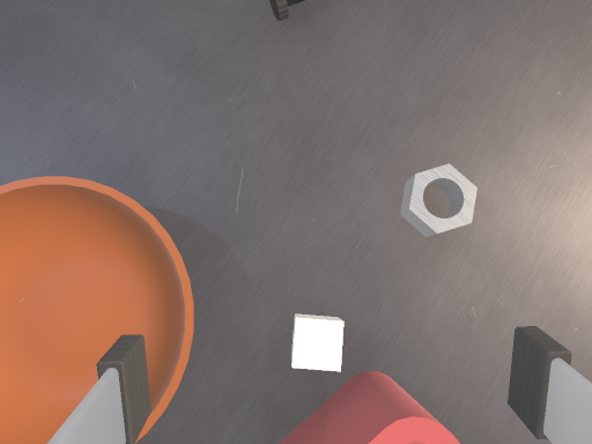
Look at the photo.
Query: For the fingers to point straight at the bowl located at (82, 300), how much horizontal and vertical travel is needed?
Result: 3.7 inches to the left / 0.1 inches up
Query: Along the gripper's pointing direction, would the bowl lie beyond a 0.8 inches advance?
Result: yes
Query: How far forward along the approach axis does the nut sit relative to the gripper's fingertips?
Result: approximately 2.5 inches
